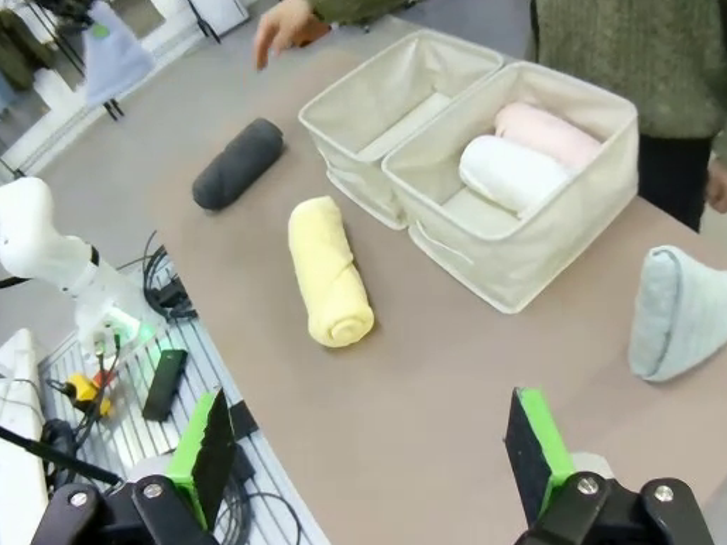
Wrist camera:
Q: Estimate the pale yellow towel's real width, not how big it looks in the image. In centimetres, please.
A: I'd put it at 7.8 centimeters.
